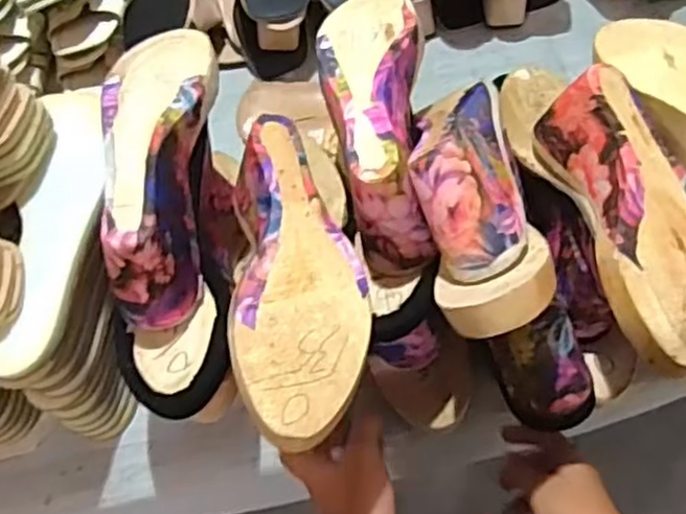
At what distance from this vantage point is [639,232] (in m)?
0.44

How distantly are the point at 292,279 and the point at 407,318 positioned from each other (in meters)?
0.11

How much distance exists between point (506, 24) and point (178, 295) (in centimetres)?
51.1

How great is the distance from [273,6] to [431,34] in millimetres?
199

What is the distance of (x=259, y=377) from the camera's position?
1.370 feet

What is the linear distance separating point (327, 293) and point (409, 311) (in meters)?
0.09

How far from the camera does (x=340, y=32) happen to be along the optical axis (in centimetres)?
54.9

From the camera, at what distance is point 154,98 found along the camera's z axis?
533 millimetres

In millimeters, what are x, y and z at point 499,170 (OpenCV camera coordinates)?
(111, -62, 498)

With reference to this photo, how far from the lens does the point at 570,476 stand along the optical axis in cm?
51.3

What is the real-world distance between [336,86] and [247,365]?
0.21 m

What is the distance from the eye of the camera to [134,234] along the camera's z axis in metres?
0.48

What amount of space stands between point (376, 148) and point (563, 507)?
26.9cm

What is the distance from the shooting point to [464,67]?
815mm

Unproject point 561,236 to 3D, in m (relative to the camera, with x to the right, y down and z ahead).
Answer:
(0.177, -0.018, 0.574)

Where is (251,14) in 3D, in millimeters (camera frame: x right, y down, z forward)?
(-97, -263, 751)

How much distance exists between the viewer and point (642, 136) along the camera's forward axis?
46.4cm

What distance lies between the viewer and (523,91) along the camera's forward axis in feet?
1.96
